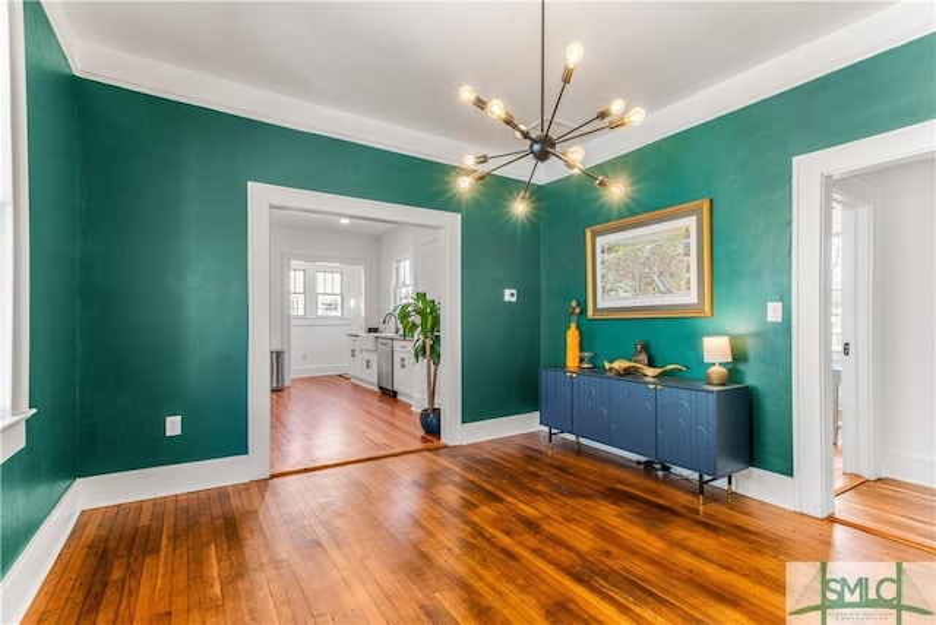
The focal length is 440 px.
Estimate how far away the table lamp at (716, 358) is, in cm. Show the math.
Opposite edges: (716, 335), (719, 385)
Actual span ≈ 33.3 cm
Apparent span = √((719 - 716)² + (385 - 335)²) = 50 px
Depth = focal length · actual span / apparent span = 440 · 33.3 / 50 = 293.0 cm
